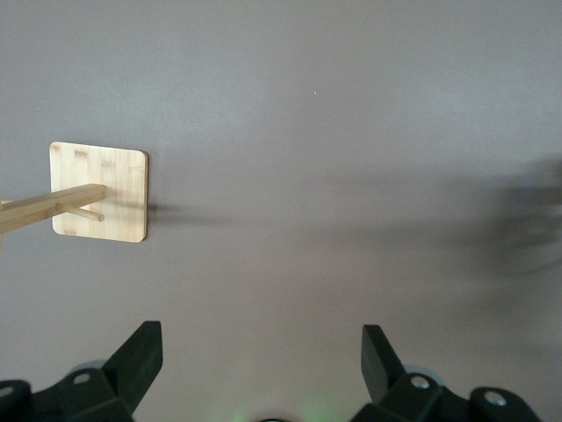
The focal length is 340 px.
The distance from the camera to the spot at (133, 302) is 63.5 centimeters.
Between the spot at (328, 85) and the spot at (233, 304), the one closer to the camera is the spot at (328, 85).
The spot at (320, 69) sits 54.6 centimeters from the camera.
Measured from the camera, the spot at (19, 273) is 62.3 centimeters away.
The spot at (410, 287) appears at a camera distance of 62.6 centimeters.
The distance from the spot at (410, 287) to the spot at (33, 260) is 69.3 centimeters.
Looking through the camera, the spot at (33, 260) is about 61.8 centimeters away.
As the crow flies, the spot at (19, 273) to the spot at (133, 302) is 21.3 centimeters.
